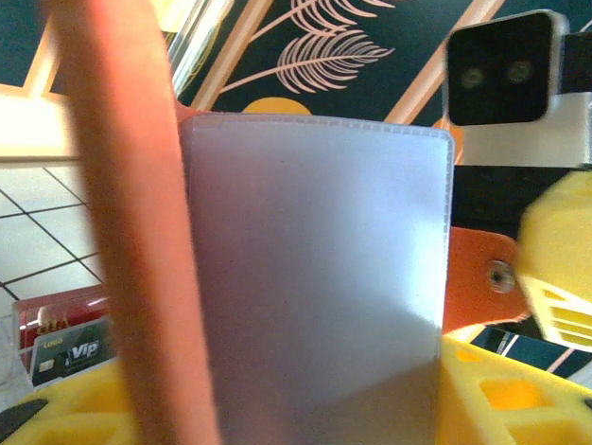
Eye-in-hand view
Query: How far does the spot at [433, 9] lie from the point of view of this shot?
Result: about 64.0 cm
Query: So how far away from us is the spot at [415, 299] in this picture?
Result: about 7.6 cm
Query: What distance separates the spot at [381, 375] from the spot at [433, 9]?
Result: about 72.6 cm
